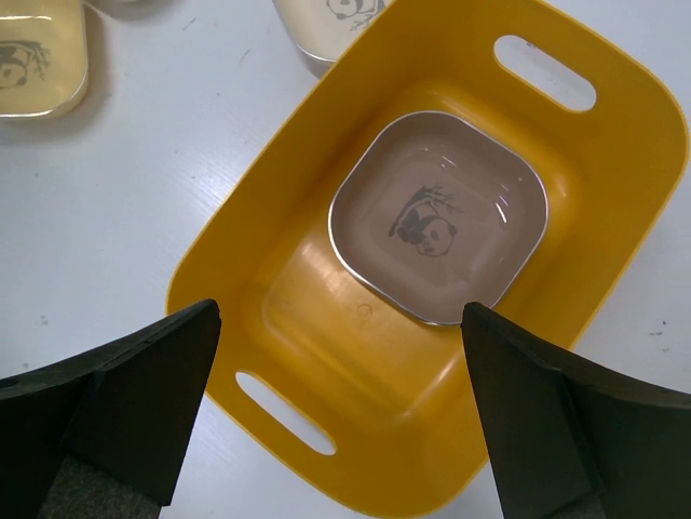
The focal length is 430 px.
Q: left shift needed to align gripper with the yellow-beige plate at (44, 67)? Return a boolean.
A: True
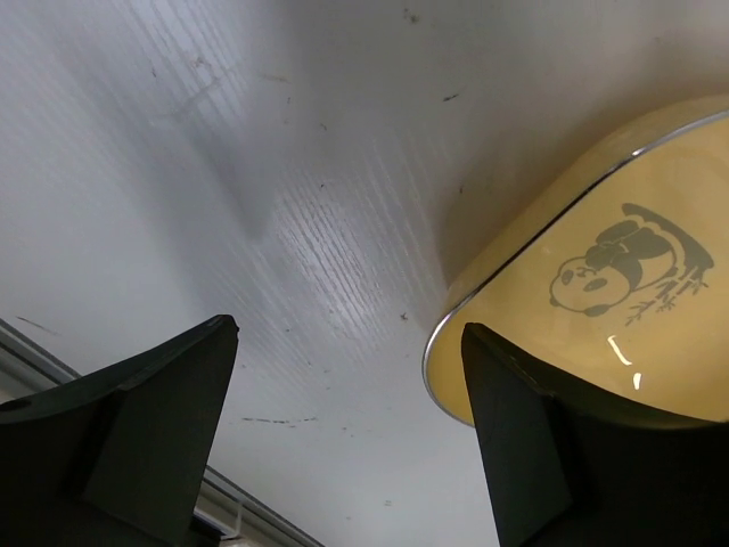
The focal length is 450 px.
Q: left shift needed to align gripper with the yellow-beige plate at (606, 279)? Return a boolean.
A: False
